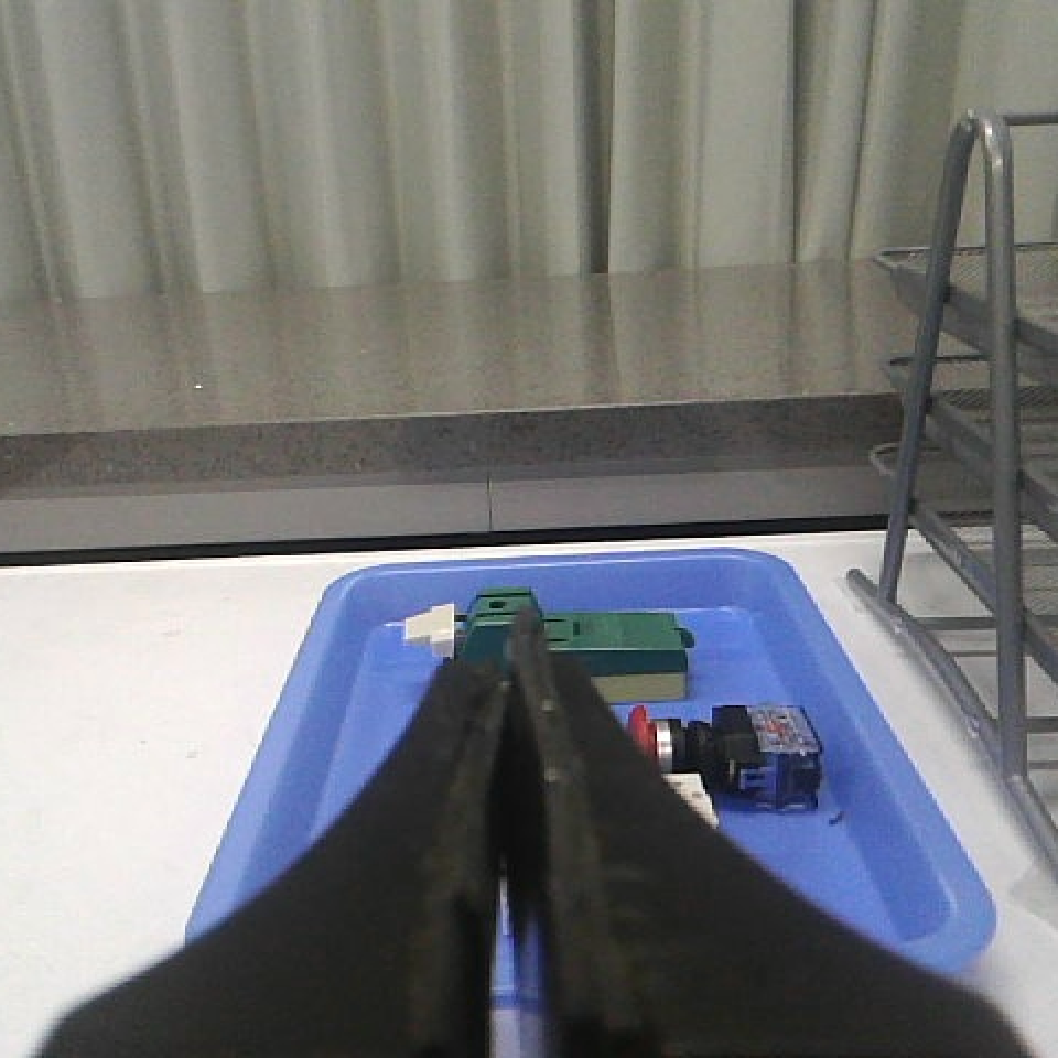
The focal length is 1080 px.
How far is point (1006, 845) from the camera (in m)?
0.42
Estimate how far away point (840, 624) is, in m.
0.60
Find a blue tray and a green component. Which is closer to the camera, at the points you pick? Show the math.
Blue tray: pixel (878, 858), depth ≈ 39.9 cm
Green component: pixel (631, 651), depth ≈ 51.9 cm
Comparison: 39.9 < 51.9
Closer: blue tray
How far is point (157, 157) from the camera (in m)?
1.25
